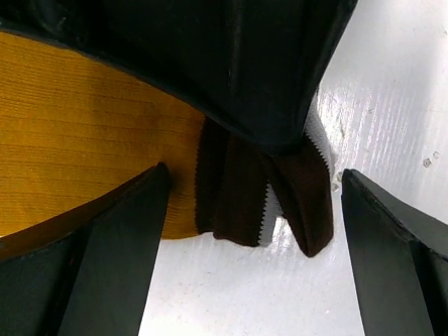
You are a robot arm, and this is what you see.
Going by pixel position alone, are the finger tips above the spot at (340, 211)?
yes
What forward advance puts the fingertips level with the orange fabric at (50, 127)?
0.007 m
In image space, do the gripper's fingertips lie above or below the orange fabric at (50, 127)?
below
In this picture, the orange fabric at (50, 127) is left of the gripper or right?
left
